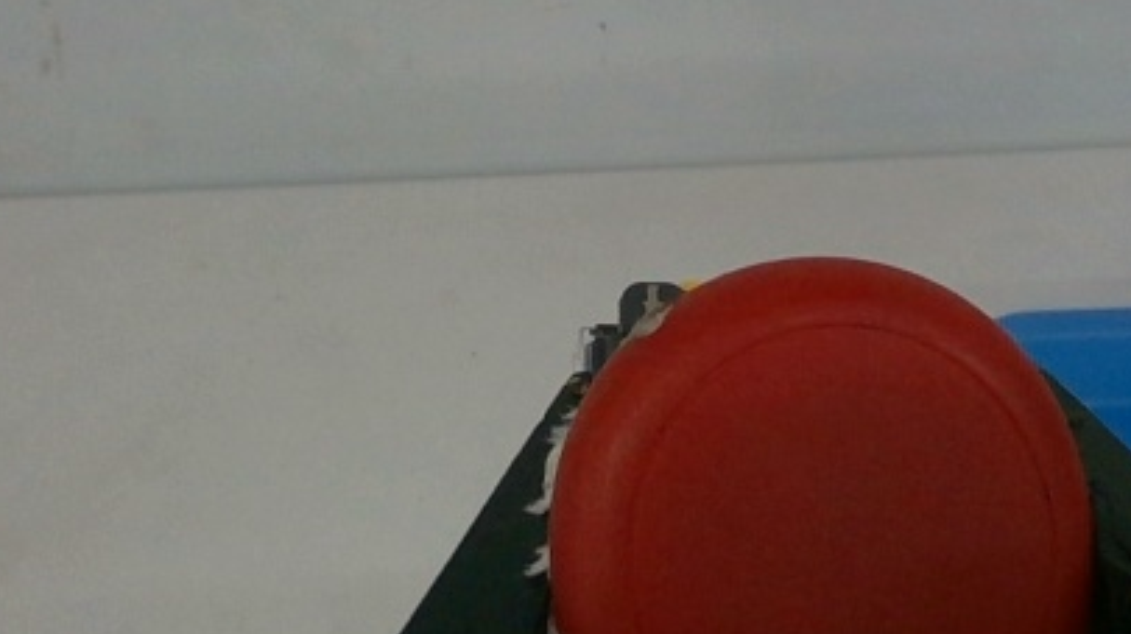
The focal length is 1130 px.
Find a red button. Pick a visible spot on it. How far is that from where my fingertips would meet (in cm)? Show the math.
Where the fingertips would meet: pixel (800, 417), depth ≈ 10.0 cm
Red button: pixel (825, 532), depth ≈ 6.9 cm
Forward = object depth - fingertip depth = 6.9 - 10.0 = -3.1 cm
Right of the fingertips ≈ -0.1 cm
Down from the fingertips ≈ 0.0 cm
Straight-line distance = √(forward² + right² + down²) = √((-3.1)² + (-0.1)² + 0.0²) = 3.1 cm
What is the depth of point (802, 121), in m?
0.566
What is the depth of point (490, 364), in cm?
45.9
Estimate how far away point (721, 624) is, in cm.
6.7
